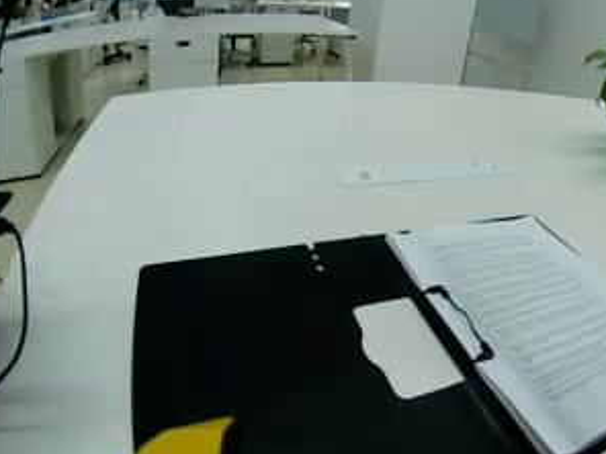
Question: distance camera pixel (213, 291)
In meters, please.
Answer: 0.404

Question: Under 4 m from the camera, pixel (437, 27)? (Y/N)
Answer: Y

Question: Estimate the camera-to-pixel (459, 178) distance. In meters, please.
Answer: 0.625

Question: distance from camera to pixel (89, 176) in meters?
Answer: 0.622

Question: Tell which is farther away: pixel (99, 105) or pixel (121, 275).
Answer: pixel (99, 105)

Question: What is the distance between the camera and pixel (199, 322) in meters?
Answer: 0.370

